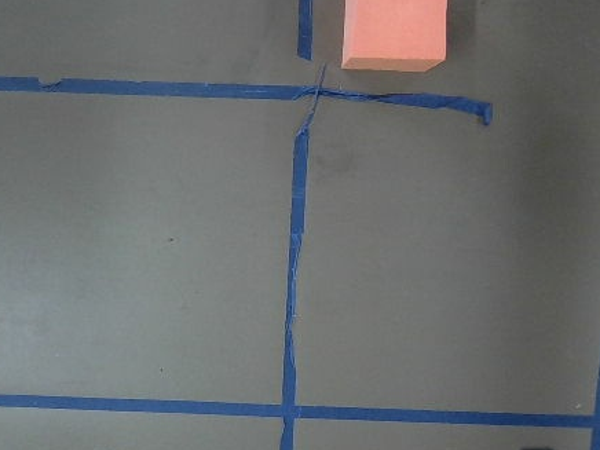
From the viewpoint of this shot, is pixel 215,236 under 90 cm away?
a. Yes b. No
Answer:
a.
